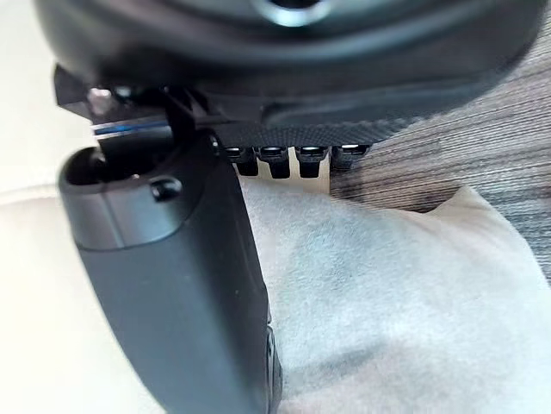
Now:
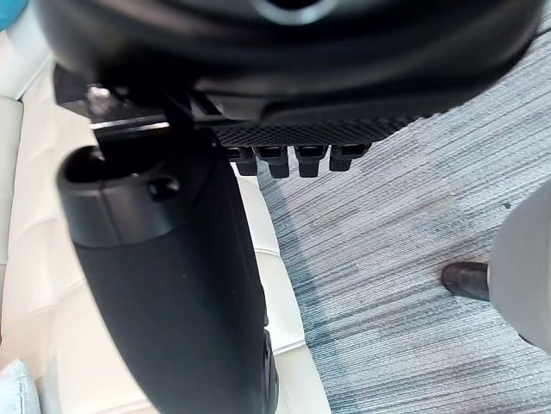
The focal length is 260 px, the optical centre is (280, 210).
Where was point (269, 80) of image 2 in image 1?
on the gripper
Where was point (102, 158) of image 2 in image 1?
on the gripper
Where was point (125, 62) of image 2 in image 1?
on the gripper
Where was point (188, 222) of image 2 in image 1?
on the gripper
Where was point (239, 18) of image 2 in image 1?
on the gripper
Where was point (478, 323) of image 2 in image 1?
out of view
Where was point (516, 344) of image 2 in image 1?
out of view
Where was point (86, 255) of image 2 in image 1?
on the gripper
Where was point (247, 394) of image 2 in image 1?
on the gripper
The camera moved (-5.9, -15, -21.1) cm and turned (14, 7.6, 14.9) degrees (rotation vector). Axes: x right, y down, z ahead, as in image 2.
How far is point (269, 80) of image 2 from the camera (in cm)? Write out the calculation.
Same point in image 1: it moves with the camera, so can't triangulate
Depth by eye ≈ 4.7 cm
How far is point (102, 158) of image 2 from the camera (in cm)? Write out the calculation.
Same point in image 1: it moves with the camera, so can't triangulate
Depth by eye ≈ 4.9 cm
